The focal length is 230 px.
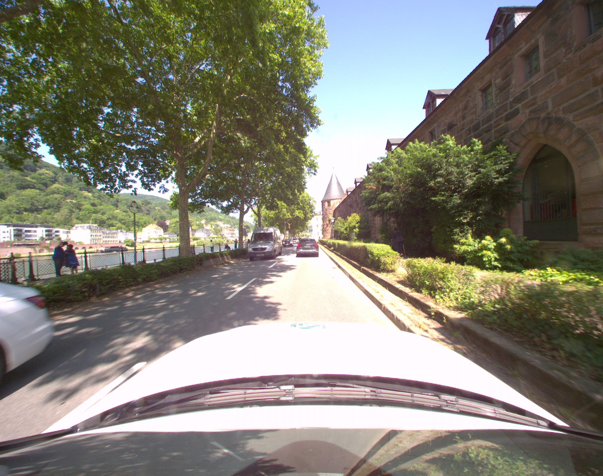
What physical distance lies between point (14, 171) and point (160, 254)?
879 cm

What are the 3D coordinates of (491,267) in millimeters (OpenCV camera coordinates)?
(6726, 1107, 8160)

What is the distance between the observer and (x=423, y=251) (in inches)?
524

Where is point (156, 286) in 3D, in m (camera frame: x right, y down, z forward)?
(-5.51, 1.80, 8.32)

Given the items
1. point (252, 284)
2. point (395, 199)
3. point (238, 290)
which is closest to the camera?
point (238, 290)

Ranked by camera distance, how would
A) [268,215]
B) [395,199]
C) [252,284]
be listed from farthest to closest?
[268,215] → [395,199] → [252,284]

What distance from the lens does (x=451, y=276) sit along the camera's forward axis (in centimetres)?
418

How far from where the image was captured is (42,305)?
106 inches

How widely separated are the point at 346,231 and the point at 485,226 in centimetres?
2760

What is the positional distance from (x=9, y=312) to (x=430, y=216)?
519 inches

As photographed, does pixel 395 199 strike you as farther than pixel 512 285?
Yes

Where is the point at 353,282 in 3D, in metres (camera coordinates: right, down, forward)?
(1.60, 1.54, 7.63)

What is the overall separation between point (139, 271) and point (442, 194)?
1263cm

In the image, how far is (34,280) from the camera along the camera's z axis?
277 cm

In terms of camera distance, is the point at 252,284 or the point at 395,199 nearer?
the point at 252,284

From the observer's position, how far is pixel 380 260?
7.48m

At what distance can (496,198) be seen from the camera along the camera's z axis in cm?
901

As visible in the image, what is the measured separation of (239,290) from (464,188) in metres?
9.36

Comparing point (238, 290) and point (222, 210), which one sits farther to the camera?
point (222, 210)

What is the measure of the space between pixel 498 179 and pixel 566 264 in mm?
3434

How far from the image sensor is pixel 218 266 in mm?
14035

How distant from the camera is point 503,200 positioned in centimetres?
894

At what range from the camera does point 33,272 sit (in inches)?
111
